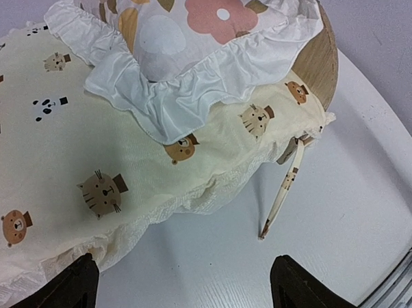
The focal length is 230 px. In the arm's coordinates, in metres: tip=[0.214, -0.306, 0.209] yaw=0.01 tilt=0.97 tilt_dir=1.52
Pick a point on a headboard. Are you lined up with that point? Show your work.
Headboard: at (323, 57)
Where the gripper would land if it went straight down: (171, 273)
Error right in the image ~ 0.140 m
Error up in the image ~ 0.183 m
Image right, in the arm's axes = (cos(yaw), sin(yaw)) = (cos(0.01), sin(0.01)) = (1.000, 0.010)
Image up, in the arm's axes = (-sin(yaw), cos(yaw)) = (-0.010, 1.000)
Move = error right * image right + error up * image up = 0.140 * (1.000, 0.010) + 0.183 * (-0.010, 1.000) = (0.138, 0.184) m
Target = tip + move = (0.214, -0.306) + (0.138, 0.184) = (0.352, -0.122) m
Distance to move = sqrt(0.138**2 + 0.184**2) = 0.230 m
Lined up (within 0.02 m)? 0.230 >= 0.02, so no
